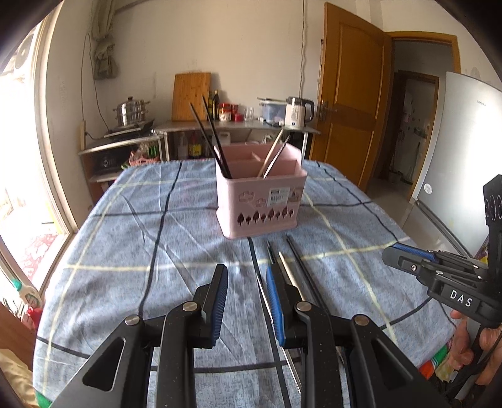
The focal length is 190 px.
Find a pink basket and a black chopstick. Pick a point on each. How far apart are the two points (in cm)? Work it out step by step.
Pink basket: pixel (253, 206), depth ≈ 31.6 cm
Black chopstick: pixel (222, 155), depth ≈ 29.2 cm
Gap across the image ≈ 9.4 cm
Depth gap = 31.6 - 29.2 = 2.4 cm
Straight-line distance = √(gap across the image² + depth gap²) = √(9.4² + 2.4²) = 9.7 cm
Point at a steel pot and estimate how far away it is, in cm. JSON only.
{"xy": [131, 112], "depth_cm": 106.1}
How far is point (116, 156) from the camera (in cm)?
119.0
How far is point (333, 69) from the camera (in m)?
1.054
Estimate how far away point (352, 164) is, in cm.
161.5
